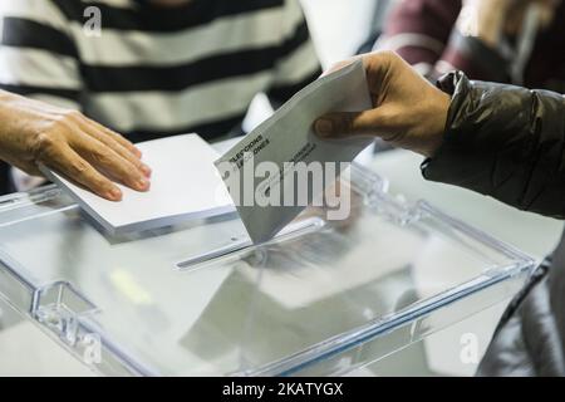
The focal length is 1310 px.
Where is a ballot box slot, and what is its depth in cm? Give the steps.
Pixel: (249, 246)
Edge pixels: (175, 268), (324, 221)
Apparent span = √((324 − 175)² + (268 − 221)²) = 156 px
True span ≈ 18.5 cm
Depth = focal length × true span / apparent span = 1310 × 18.5 / 156 = 155.4 cm
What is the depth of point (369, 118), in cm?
151.0
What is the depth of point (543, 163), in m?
1.558
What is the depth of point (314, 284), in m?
1.517
